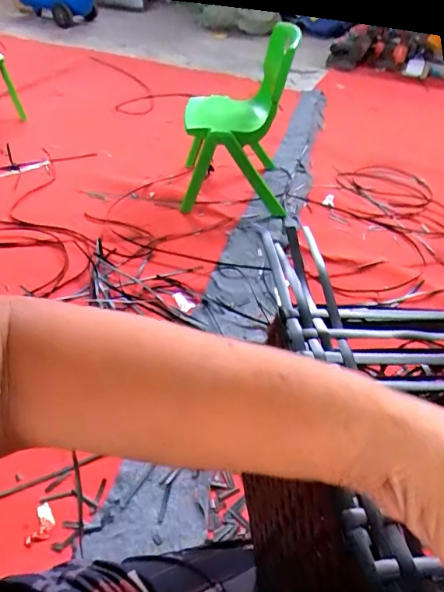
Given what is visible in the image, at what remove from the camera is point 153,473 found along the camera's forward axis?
2.627 ft

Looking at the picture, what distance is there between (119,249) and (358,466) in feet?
3.746

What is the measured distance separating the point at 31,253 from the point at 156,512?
0.818 m

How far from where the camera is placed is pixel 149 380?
221 mm

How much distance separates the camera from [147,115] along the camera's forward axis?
221.1 cm

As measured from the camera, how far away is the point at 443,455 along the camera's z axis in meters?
0.166

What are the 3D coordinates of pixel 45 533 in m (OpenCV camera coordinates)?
(-0.294, 0.396, 0.730)

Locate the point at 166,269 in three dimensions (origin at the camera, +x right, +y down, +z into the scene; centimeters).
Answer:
(-15.7, -7.4, 123.3)

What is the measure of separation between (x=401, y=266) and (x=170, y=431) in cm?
125.5

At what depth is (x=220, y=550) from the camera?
1.325 ft

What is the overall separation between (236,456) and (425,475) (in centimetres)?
8.7

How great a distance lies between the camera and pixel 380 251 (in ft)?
4.617

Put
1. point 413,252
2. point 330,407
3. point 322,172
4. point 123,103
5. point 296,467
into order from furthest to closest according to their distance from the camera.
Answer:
point 123,103
point 322,172
point 413,252
point 296,467
point 330,407

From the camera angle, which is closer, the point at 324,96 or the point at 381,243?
the point at 381,243

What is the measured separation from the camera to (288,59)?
3.998 feet

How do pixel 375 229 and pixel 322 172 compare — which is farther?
pixel 322 172

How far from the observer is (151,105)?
234.1cm

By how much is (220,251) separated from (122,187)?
0.469 m

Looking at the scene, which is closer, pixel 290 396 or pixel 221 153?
pixel 290 396

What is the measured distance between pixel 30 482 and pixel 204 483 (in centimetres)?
31.2

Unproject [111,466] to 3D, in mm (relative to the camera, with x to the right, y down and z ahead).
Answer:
(-204, 317, 811)

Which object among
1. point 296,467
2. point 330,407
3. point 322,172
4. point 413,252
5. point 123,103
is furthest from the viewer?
point 123,103

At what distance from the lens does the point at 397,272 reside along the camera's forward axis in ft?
4.317
